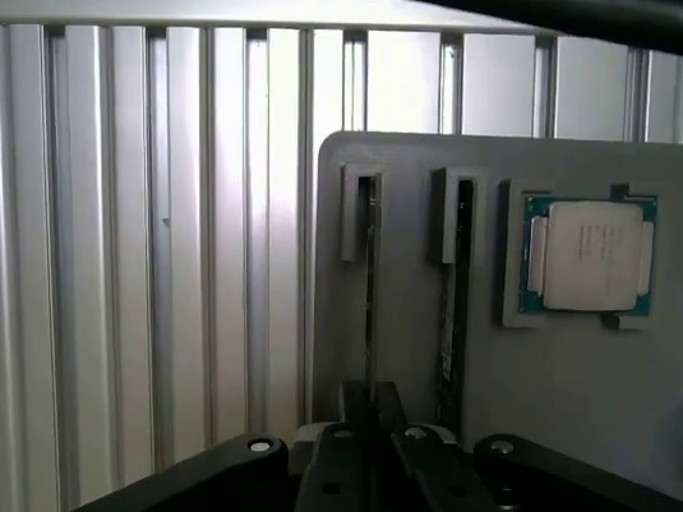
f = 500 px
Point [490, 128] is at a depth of 21 cm.
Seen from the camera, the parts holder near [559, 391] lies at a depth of 21 cm.
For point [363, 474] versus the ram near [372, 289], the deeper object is the ram near [372, 289].
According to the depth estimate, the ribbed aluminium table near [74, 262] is 21 cm from the camera.
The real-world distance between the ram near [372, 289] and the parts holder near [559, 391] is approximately 9 cm.
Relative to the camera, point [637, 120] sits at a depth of 21 cm.
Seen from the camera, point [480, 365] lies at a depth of 21 cm.
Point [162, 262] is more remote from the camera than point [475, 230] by 3 cm.
